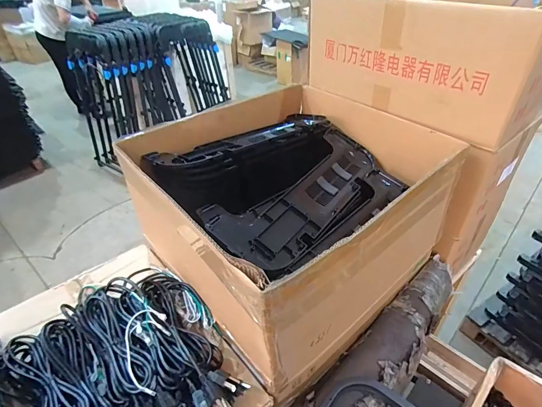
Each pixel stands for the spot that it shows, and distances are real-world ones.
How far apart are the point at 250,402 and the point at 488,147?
2.251 feet

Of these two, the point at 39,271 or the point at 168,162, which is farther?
the point at 39,271

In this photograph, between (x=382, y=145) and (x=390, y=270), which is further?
(x=382, y=145)

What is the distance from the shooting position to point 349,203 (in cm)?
77.0

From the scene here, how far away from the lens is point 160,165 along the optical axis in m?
0.72

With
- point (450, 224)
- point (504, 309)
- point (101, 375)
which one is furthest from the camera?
point (504, 309)

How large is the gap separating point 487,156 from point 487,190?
0.12 m

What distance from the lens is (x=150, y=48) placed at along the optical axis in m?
2.46

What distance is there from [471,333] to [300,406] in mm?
1352

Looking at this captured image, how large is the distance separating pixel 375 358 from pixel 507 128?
54.9cm

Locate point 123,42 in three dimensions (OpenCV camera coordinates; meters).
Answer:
(-0.968, -1.059, 2.341)

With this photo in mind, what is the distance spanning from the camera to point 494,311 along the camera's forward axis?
153.2cm

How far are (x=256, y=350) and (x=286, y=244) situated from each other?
8.01 inches

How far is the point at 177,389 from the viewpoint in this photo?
56.5cm

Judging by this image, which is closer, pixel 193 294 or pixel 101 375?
pixel 101 375

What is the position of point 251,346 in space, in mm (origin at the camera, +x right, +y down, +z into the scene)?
(-35, 261, 601)

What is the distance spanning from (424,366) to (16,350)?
0.91 m

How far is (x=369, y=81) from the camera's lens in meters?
0.84

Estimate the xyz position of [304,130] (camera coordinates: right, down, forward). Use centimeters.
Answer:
(8.8, -18.8, 87.9)

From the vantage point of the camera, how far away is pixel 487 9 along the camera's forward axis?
24.14 inches

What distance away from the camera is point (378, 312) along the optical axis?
75.4 centimetres

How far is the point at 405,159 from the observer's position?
0.81 metres

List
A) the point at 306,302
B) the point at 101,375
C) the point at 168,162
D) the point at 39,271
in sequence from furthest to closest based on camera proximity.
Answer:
the point at 39,271 → the point at 168,162 → the point at 101,375 → the point at 306,302
